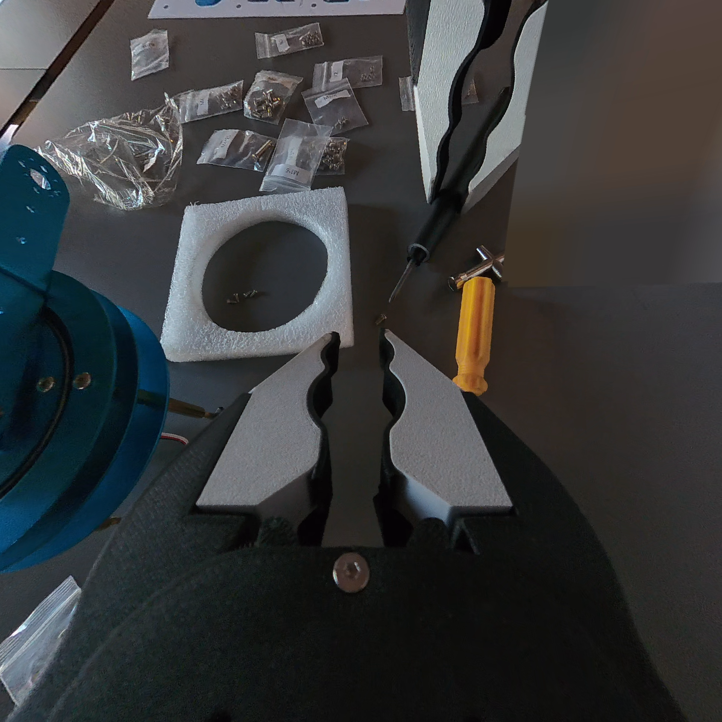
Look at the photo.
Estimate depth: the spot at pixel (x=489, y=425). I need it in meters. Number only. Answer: 0.083
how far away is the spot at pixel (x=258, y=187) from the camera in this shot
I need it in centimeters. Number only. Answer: 23.6
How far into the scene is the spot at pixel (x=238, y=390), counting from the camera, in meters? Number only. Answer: 0.183
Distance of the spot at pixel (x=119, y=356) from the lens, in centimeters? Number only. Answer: 12.2
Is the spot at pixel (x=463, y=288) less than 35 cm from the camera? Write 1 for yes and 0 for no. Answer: 1
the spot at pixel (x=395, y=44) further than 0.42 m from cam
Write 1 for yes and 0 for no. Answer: 0
